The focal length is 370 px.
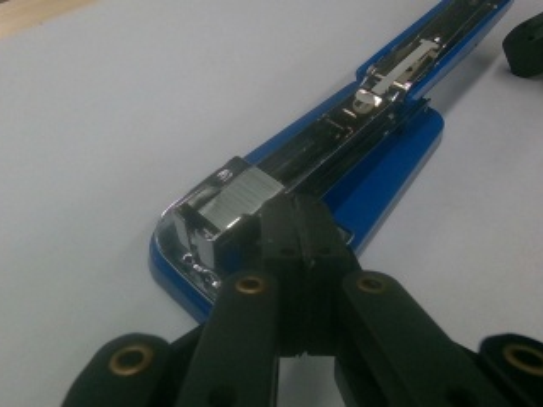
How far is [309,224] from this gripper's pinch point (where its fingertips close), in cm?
3.1

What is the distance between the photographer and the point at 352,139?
0.126m

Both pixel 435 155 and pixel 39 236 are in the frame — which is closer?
pixel 39 236

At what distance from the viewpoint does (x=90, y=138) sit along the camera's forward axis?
163mm

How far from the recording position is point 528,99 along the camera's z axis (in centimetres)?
19.1

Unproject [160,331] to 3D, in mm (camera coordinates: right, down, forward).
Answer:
(-35, 40, 112)

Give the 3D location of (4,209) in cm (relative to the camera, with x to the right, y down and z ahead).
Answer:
(-10.4, 0.2, 13.7)

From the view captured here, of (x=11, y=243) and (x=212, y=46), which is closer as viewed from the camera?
(x=11, y=243)

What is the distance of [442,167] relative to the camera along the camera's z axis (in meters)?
0.160

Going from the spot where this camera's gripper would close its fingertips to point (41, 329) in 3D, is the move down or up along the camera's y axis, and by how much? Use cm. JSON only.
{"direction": "down", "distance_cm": 3.2}

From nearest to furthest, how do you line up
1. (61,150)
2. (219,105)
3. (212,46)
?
1. (61,150)
2. (219,105)
3. (212,46)

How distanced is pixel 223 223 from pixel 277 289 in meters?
0.028

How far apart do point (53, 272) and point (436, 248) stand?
13.5cm

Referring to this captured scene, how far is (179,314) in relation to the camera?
0.116 meters

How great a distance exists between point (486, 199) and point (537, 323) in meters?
0.050

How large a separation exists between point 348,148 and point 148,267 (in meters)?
0.080

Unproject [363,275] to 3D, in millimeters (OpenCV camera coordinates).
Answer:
(18, 14, 72)

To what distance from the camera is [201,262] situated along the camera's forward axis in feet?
0.315

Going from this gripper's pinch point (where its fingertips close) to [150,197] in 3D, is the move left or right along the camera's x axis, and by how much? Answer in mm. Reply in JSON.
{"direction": "left", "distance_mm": 53}

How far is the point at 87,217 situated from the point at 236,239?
81 mm

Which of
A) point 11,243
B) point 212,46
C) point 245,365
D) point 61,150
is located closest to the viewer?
point 245,365

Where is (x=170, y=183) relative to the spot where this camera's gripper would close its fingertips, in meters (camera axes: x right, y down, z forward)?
(-0.046, -0.016, 0.035)

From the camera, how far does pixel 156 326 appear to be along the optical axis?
0.371 feet

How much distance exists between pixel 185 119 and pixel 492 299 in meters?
0.143

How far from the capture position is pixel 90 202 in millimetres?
141

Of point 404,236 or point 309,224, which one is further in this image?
point 404,236

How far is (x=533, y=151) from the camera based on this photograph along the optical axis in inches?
6.62
